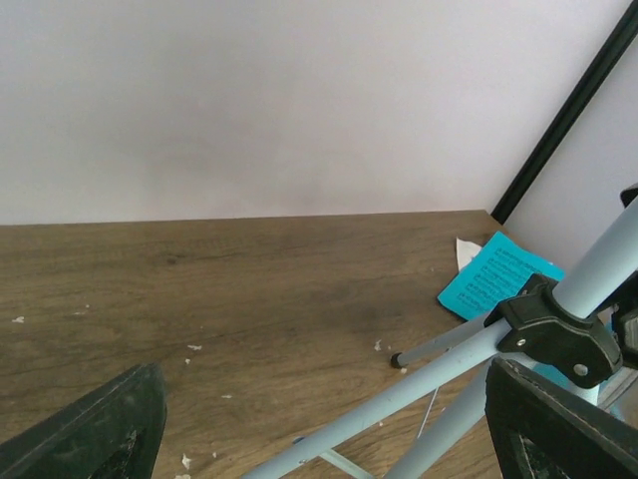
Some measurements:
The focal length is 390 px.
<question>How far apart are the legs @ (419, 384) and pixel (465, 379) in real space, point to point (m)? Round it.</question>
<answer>0.35 m</answer>
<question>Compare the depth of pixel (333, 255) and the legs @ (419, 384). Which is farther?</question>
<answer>pixel (333, 255)</answer>
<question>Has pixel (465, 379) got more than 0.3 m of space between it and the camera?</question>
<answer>yes</answer>
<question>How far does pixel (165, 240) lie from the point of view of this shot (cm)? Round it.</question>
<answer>57 cm</answer>
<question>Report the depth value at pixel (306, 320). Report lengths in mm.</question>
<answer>524 mm</answer>
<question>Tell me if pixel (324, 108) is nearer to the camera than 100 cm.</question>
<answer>yes</answer>
